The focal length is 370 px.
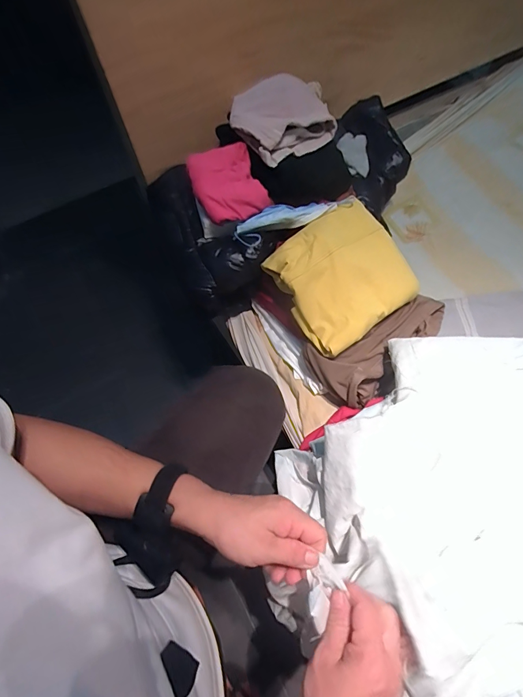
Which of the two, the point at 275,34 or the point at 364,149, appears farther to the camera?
the point at 364,149

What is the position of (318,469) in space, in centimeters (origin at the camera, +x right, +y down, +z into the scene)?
(7.3, 15.6, 48.0)

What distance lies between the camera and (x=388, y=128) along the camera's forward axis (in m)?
0.741

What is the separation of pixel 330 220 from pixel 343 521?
17.30 inches

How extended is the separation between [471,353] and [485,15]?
0.866 metres

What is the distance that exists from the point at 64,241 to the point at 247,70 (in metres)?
0.975

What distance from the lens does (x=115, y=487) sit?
0.352 meters

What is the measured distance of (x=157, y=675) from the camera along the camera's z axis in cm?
28.5

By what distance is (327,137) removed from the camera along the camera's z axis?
2.124 feet

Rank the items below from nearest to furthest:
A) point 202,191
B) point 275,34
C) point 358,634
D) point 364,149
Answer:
point 358,634 < point 202,191 < point 275,34 < point 364,149

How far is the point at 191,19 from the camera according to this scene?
21.69 inches

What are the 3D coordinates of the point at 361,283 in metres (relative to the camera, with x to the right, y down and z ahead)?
(0.154, -0.100, 0.575)

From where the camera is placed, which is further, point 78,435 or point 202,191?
point 202,191

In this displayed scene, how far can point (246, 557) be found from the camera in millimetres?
324

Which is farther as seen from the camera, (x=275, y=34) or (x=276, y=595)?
(x=275, y=34)

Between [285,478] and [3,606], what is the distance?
15.24 inches

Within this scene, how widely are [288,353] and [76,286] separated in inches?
45.59

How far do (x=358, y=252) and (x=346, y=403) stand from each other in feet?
0.775

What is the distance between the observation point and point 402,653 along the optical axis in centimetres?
31.8

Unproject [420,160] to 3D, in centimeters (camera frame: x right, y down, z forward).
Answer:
(39.3, -46.6, 92.0)

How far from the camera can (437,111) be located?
1031 millimetres

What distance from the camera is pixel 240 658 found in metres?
0.731

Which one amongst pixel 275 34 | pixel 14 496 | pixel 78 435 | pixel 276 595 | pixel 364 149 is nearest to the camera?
pixel 14 496
